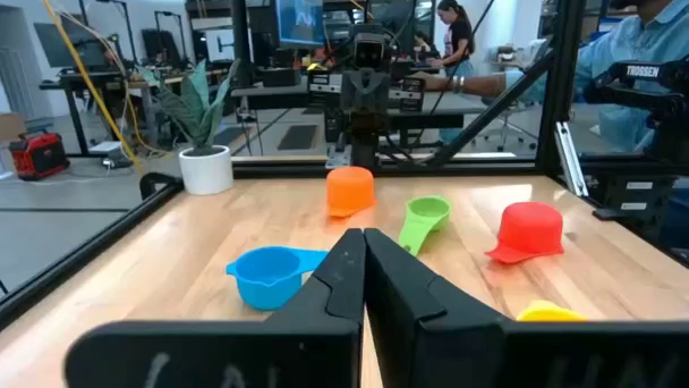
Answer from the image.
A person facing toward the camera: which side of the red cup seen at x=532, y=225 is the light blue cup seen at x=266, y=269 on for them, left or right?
Right
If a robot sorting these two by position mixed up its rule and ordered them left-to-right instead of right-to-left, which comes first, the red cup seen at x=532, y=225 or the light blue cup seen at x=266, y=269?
The light blue cup
